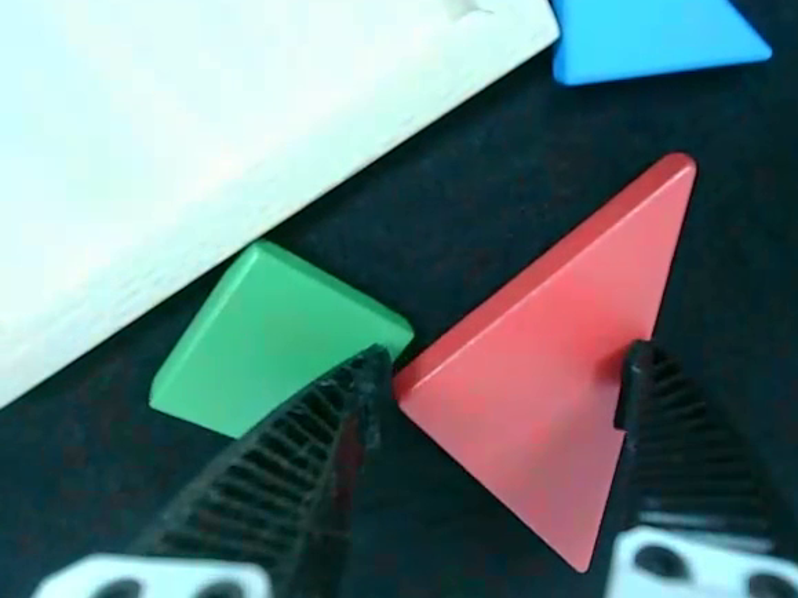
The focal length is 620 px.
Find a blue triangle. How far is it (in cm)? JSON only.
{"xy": [638, 17], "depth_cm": 9.9}
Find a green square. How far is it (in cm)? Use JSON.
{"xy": [280, 320], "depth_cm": 11.3}
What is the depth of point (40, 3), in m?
0.092
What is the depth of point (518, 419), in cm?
12.9
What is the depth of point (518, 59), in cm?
9.9
